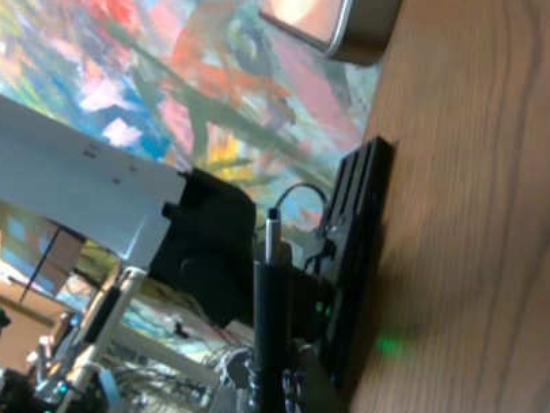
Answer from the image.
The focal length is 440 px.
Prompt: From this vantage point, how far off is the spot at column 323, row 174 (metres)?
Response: 1.135 m, roughly.

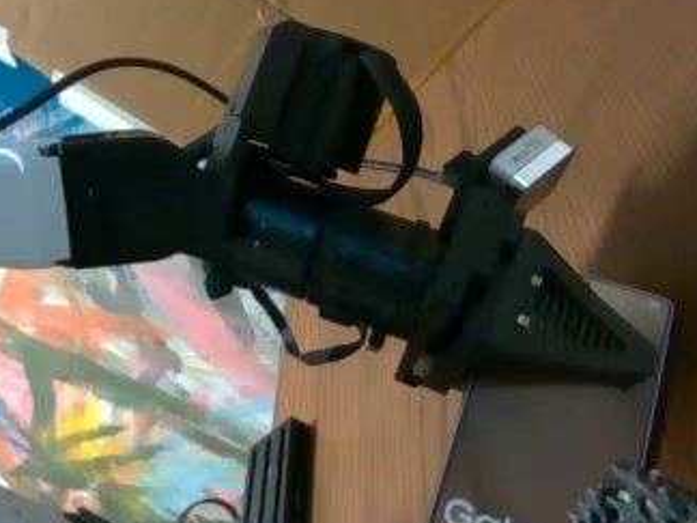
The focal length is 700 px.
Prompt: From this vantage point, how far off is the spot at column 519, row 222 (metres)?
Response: 0.334 m, roughly.

